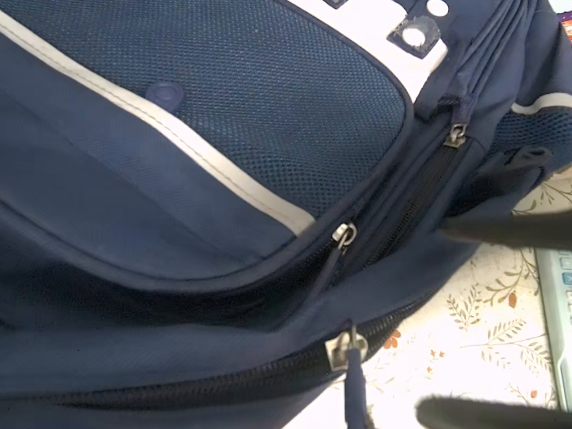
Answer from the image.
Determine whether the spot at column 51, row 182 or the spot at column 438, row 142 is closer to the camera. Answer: spot at column 51, row 182
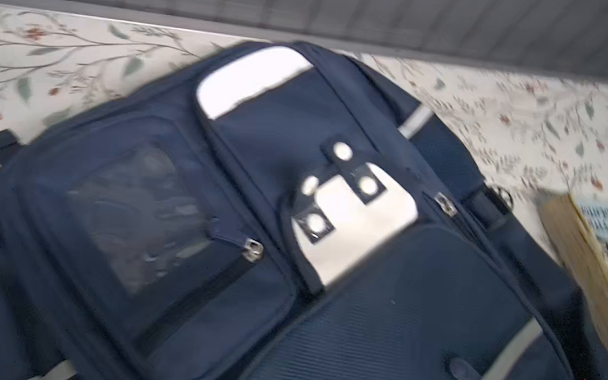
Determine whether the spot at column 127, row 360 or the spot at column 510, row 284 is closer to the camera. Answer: spot at column 127, row 360
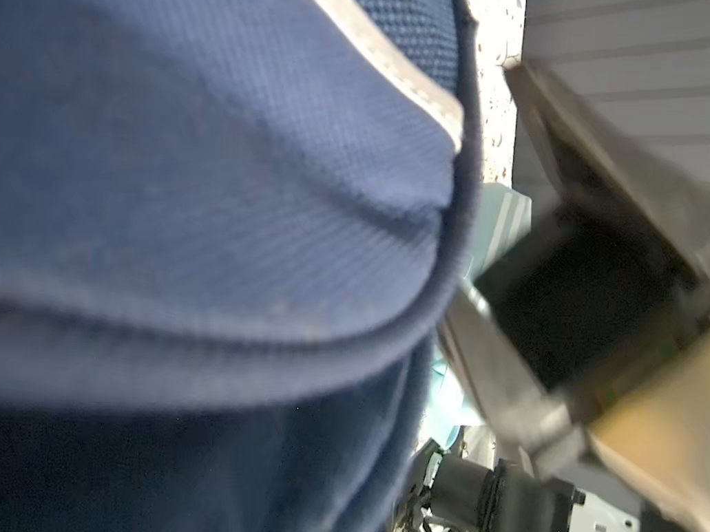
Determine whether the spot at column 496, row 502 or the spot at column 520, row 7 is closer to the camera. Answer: spot at column 496, row 502
